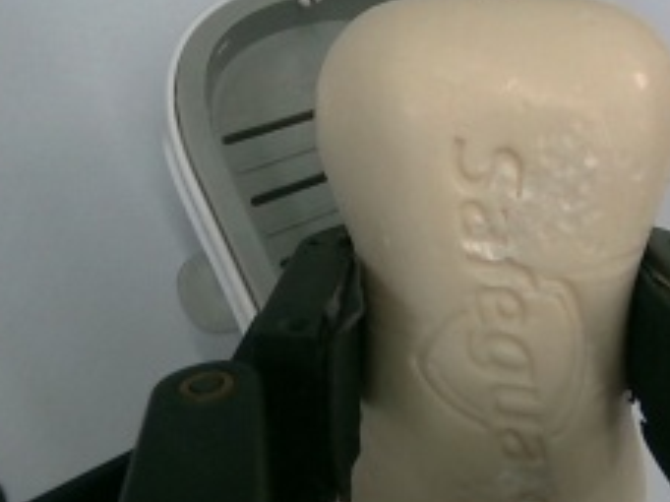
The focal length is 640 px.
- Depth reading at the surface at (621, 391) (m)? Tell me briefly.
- The surface at (621, 391) has a depth from the camera of 0.086 meters.
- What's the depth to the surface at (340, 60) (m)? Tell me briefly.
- In this image, the depth of the surface at (340, 60) is roughly 0.085 meters.
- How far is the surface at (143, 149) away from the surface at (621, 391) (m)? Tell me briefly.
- The straight-line distance between the surface at (143, 149) and the surface at (621, 391) is 0.156 meters.
